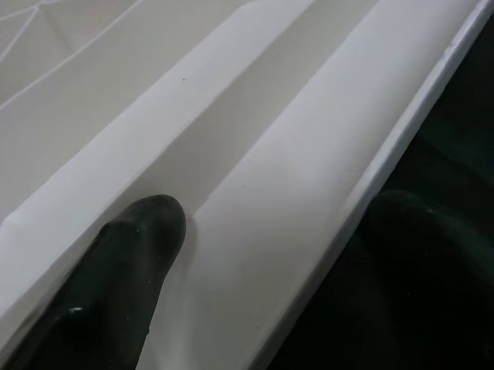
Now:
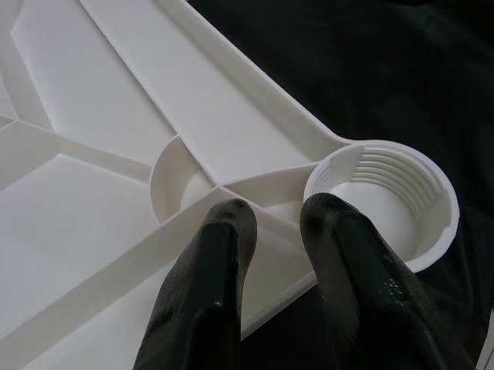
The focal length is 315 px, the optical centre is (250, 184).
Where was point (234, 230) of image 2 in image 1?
on the gripper
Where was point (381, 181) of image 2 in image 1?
out of view
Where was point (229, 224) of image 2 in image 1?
on the gripper
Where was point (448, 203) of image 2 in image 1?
out of view
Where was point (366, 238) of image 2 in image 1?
on the gripper
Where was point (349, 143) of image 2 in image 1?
out of view
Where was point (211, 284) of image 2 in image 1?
on the gripper
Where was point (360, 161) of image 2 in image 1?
out of view
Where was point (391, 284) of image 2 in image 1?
on the gripper
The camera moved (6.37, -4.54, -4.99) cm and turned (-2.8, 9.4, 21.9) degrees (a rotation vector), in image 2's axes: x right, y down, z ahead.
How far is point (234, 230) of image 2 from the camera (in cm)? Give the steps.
Match in image 1: it moves with the camera, so can't triangulate
Depth by eye ≈ 7.5 cm
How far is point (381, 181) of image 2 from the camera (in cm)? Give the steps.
Match in image 1: out of view, so can't triangulate
Depth by eye ≈ 14.6 cm
